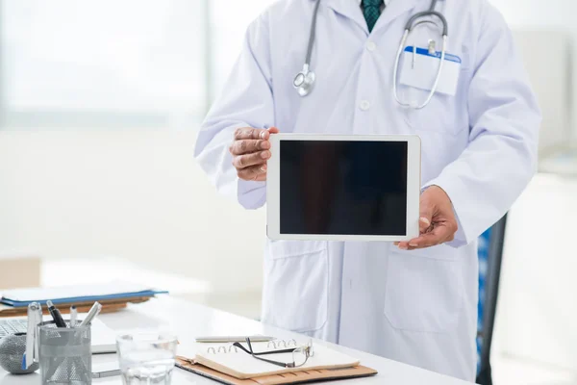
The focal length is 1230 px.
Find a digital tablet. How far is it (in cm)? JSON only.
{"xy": [343, 188], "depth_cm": 200.7}
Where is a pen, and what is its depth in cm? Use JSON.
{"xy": [234, 339], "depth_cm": 195.2}
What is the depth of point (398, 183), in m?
1.974
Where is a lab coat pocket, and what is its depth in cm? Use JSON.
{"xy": [295, 285], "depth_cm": 233.4}
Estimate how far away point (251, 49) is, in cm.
247.0
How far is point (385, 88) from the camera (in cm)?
232.5
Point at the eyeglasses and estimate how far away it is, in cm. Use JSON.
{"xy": [295, 351], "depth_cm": 184.9}
